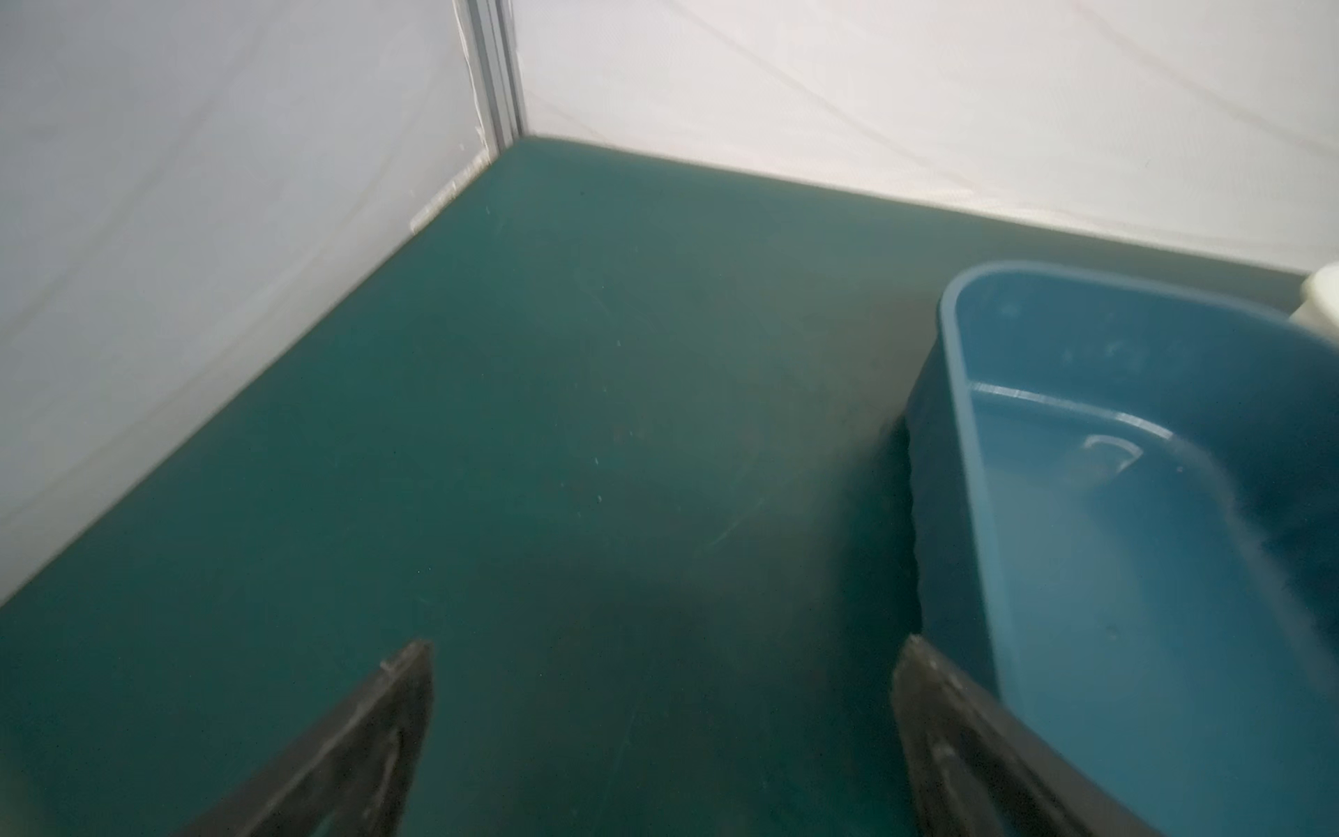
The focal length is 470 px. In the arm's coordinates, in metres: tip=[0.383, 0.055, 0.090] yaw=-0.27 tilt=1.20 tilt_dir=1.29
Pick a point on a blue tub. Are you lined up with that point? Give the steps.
Blue tub: at (1123, 413)
Spot straight below the gripper: (648, 744)
Offset right in the image: about 0.232 m
Offset up in the image: about 0.123 m
Image right, in the arm's axes = (cos(yaw), sin(yaw)) = (cos(-0.27), sin(-0.27)) = (0.964, -0.267)
Image up, in the arm's axes = (-sin(yaw), cos(yaw)) = (0.267, 0.964)
Move = offset right * image right + offset up * image up = 0.232 * (0.964, -0.267) + 0.123 * (0.267, 0.964) = (0.256, 0.057) m
Target = tip + move = (0.383, 0.055) + (0.256, 0.057) = (0.639, 0.112) m
Length of the move = sqrt(0.256^2 + 0.057^2) = 0.262 m
Lined up (within 0.02 m)? 0.262 >= 0.02, so no
